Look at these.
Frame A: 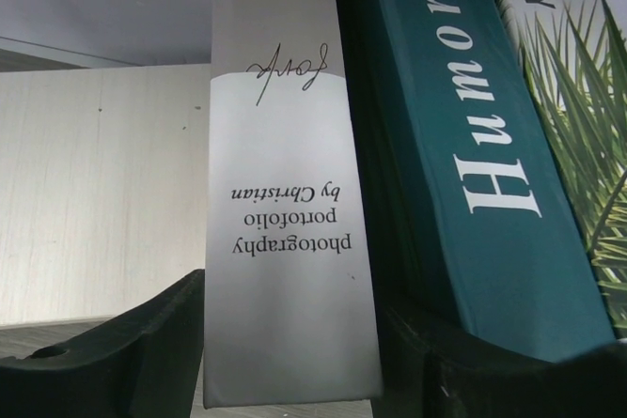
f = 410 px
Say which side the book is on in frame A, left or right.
right

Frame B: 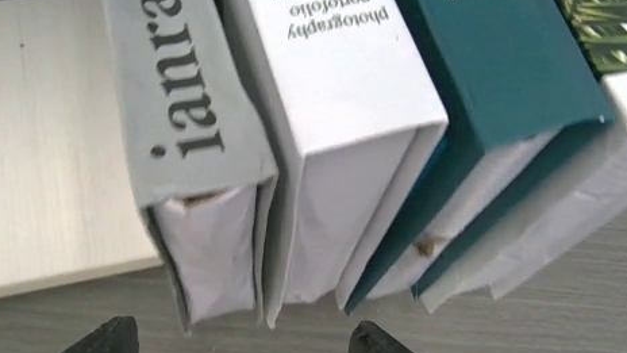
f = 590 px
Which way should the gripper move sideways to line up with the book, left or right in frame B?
left

